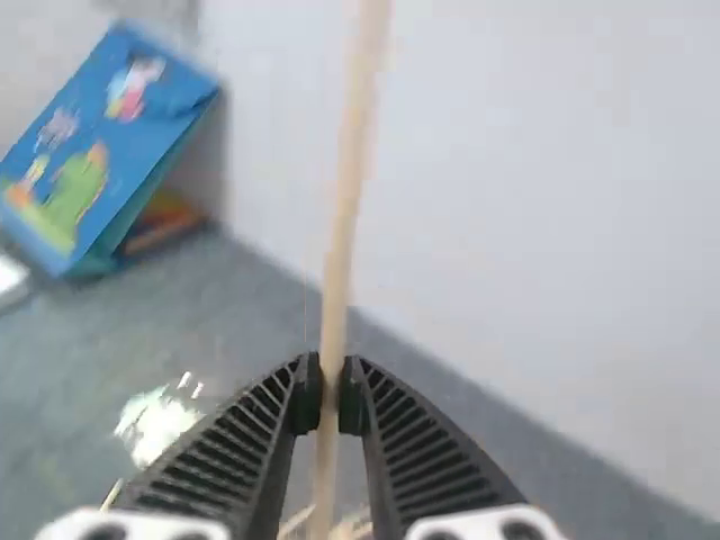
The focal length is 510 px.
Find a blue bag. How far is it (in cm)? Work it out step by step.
Location: (101, 169)
Edges: (29, 261), (160, 43)
Size in pixels = √((160 − 29)² + (261 − 43)²) = 254 px
Physical size ≈ 29.8 cm
Distance = focal length × physical size / size in pixels = 510 × 29.8 / 254 = 59.8 cm
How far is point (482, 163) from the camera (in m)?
0.46
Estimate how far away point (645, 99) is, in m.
0.36
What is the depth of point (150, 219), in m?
0.65
